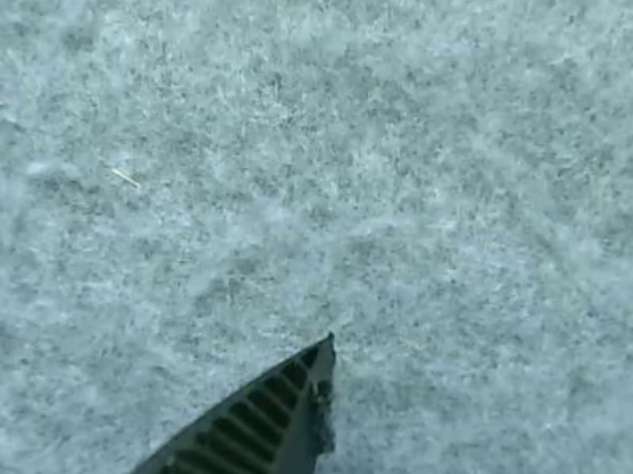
- What is the Euclidean distance between the spot at (260,73) and the spot at (606,447)?
(A) 196 mm
(B) 95 mm
(C) 281 mm
(D) 137 mm
- (B)
- I need to know which is nearer the camera, the spot at (606,447) or the spot at (27,48).
(A) the spot at (606,447)
(B) the spot at (27,48)
- (A)
- How far into the scene is the spot at (560,130), counting from the camera?
(A) 61 mm
(B) 284 mm
(C) 28 mm
(D) 131 mm
- (D)
- please estimate depth for the spot at (578,287)
(A) 129 mm
(B) 85 mm
(C) 297 mm
(D) 196 mm
- (A)
